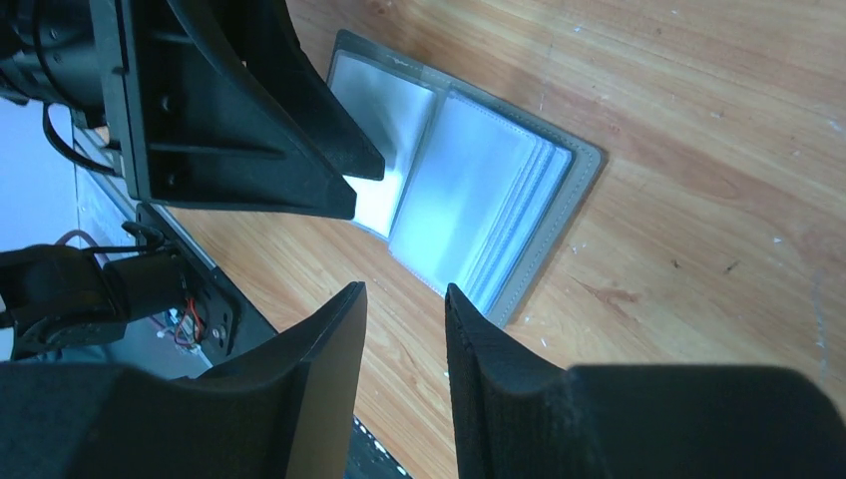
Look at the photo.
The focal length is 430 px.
gap fingertips the card holder located at (471, 205): 78 mm
